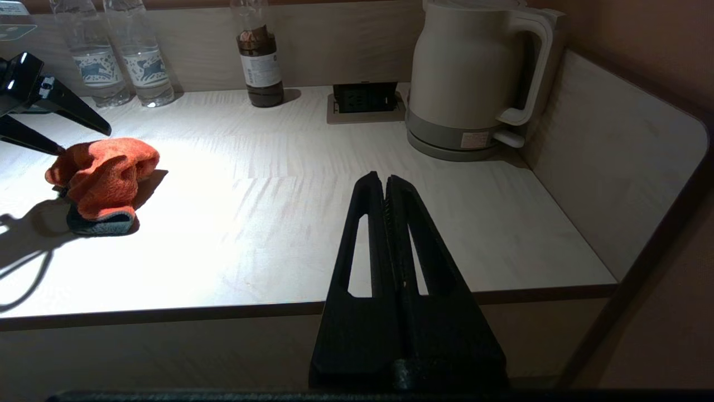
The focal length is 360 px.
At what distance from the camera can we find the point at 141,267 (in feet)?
1.169

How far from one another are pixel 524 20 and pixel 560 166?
0.165 metres

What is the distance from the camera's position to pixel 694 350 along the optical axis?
280 millimetres

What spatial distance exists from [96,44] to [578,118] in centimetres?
75.1

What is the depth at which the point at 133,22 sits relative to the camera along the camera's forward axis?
0.590 metres

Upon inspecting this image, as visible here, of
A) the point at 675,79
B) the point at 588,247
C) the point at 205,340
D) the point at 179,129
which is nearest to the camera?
the point at 675,79

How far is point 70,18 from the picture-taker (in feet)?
1.920

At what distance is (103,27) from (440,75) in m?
0.594

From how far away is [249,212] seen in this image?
42.2cm

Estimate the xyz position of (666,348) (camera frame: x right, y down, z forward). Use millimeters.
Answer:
(261, 124, 304)

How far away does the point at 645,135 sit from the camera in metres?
0.293

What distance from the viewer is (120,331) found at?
12.91 inches

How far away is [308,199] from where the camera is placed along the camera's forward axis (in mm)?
441

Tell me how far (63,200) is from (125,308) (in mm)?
230

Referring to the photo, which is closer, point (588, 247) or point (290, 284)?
point (290, 284)

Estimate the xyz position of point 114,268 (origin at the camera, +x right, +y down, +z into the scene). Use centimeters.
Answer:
(-24.5, 6.6, 35.7)

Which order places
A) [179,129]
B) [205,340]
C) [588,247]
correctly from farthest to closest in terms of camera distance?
[179,129], [588,247], [205,340]

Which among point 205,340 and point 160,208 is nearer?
point 205,340

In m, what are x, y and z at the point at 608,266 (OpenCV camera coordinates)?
(0.239, 0.062, 0.344)

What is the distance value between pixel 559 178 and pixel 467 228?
0.127 metres

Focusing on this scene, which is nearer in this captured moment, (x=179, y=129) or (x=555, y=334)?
(x=555, y=334)

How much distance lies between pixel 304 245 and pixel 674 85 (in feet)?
1.148

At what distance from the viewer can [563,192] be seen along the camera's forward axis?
0.409 meters
